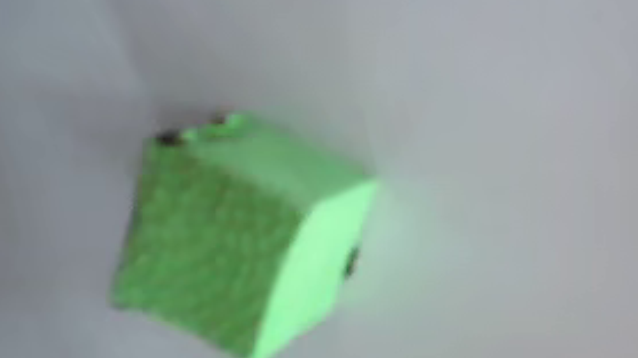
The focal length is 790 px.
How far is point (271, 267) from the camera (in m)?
0.128
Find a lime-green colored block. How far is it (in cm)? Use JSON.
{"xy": [249, 216], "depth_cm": 12.8}
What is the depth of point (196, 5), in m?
0.158
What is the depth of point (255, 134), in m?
0.149
